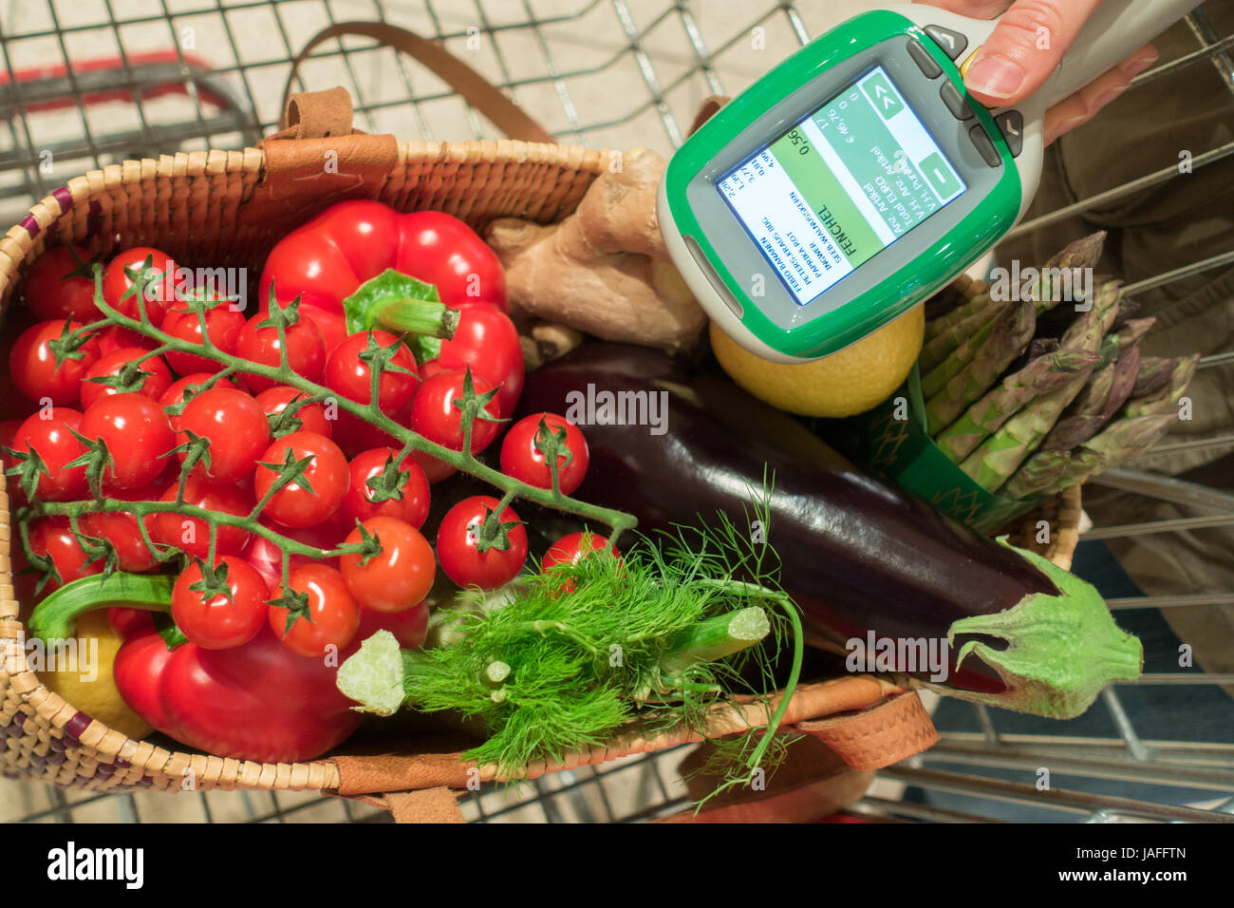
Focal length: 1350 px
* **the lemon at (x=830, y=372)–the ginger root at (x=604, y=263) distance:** 9.9 cm
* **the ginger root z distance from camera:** 52.5 cm
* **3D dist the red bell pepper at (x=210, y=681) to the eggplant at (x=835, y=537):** 22.9 cm
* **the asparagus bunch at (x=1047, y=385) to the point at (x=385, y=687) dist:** 26.0 cm
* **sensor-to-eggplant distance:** 50.2 cm
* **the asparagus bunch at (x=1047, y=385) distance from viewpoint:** 49.4 cm
